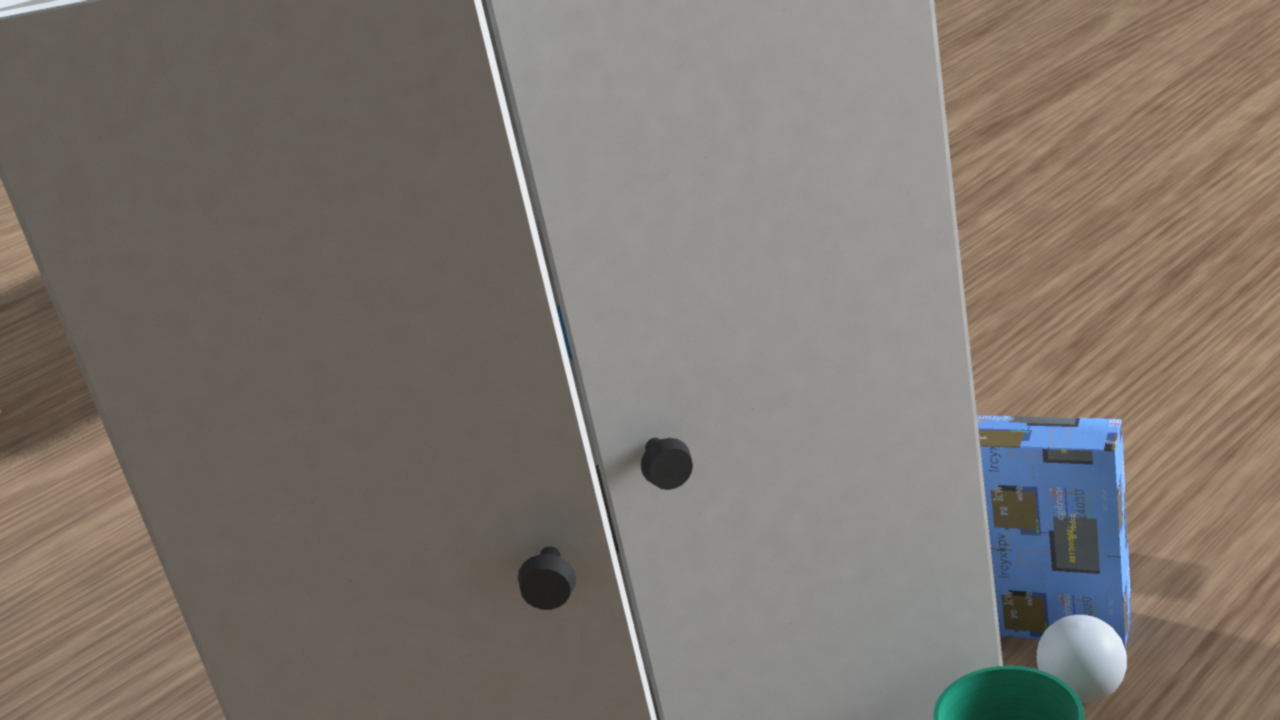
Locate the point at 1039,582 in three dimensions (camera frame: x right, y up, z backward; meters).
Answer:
(0.274, -0.152, -1.024)

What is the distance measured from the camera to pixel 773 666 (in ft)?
2.894

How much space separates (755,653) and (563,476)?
0.231 m

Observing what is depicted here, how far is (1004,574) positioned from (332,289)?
0.565m

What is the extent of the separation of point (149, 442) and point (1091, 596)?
633mm

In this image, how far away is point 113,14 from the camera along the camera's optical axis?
1.989ft

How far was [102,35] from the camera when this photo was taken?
610 millimetres

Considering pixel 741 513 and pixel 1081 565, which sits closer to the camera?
pixel 741 513

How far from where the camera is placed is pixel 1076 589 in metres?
1.016

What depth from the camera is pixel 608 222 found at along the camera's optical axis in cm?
73.8

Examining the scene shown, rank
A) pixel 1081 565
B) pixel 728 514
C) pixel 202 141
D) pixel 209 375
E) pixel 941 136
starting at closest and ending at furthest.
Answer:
pixel 202 141, pixel 209 375, pixel 941 136, pixel 728 514, pixel 1081 565

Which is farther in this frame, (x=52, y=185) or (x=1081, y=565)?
(x=1081, y=565)

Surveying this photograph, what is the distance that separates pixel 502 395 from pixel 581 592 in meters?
0.116

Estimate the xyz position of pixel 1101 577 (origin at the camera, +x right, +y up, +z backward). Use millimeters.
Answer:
(310, -146, -1004)

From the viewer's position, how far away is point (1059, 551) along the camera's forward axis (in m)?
1.006

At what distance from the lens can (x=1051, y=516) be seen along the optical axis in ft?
3.261

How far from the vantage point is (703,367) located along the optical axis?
2.583 ft

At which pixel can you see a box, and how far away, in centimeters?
[1056, 521], 99.5 centimeters
